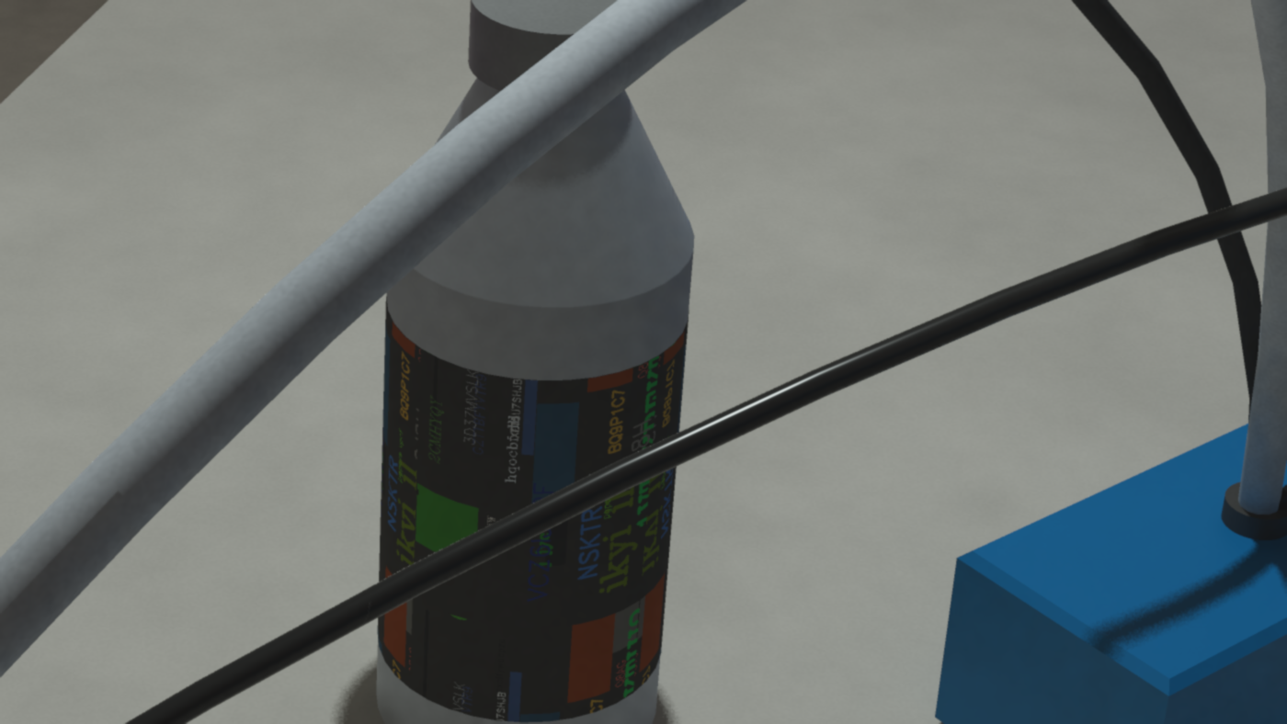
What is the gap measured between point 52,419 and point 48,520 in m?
0.415

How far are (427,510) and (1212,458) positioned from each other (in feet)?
0.563

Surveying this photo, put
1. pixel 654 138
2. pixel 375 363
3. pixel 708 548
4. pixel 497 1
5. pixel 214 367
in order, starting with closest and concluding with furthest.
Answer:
pixel 214 367, pixel 497 1, pixel 708 548, pixel 375 363, pixel 654 138

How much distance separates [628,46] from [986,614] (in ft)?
0.975

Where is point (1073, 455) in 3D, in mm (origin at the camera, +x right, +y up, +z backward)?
(101, -22, -740)

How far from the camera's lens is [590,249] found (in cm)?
56.7

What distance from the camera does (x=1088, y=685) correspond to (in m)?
0.606

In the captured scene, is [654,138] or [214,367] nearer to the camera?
[214,367]

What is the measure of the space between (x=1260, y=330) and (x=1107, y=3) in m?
0.082

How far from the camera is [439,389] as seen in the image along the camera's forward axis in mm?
581

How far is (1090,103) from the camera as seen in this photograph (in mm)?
905

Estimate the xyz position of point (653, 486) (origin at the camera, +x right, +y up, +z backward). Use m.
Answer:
(0.002, -0.024, -0.601)

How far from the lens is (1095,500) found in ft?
2.109

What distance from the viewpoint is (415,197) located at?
33.1cm

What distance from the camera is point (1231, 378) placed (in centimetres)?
77.5

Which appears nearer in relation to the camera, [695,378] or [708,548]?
[708,548]

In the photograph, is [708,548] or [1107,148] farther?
[1107,148]

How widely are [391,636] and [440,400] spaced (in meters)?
0.062

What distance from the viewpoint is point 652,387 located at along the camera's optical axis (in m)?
0.587

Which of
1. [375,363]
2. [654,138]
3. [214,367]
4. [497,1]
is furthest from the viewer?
[654,138]

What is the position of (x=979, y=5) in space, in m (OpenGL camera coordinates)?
(0.102, 0.108, -0.960)

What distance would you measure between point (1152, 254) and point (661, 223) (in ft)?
0.465

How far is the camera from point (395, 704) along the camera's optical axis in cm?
62.7
